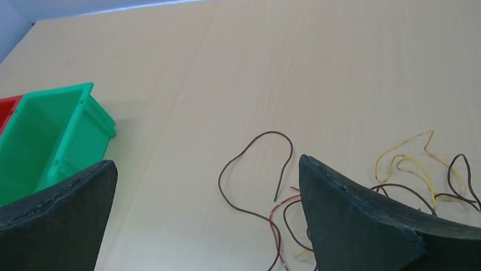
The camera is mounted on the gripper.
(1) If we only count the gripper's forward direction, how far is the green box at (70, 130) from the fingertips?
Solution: 6.5 inches
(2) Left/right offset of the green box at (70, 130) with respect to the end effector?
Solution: left: 6.7 inches
